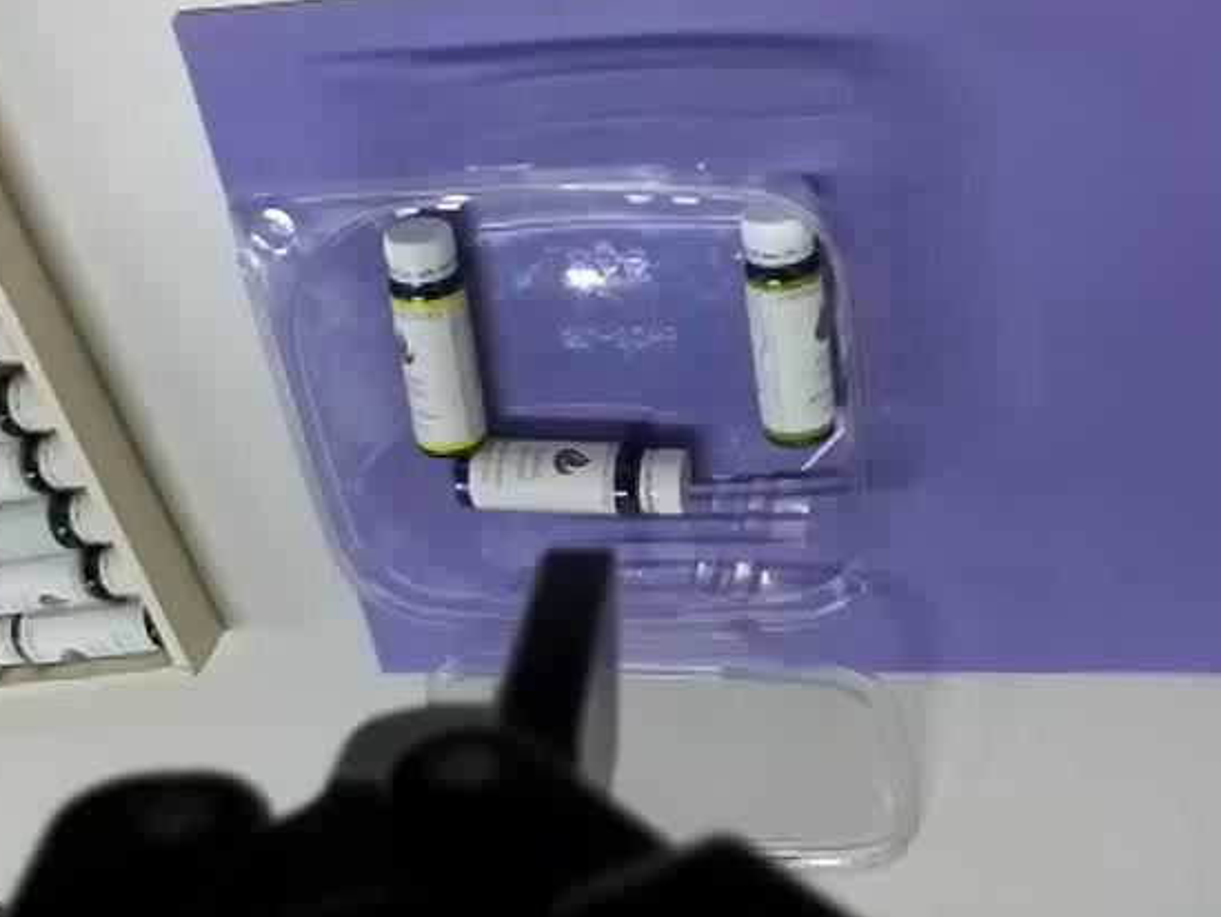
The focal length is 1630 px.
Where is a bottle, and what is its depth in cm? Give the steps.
Pixel: (418, 238)
Opposite edges: (414, 214), (455, 457)
Apparent size = √((455 - 414)² + (457 - 214)²) = 246 px
Physical size ≈ 8.3 cm
Depth = focal length × physical size / apparent size = 1630 × 8.3 / 246 = 55.0 cm
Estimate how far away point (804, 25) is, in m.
0.474
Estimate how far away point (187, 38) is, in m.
0.503
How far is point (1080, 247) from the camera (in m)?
0.498
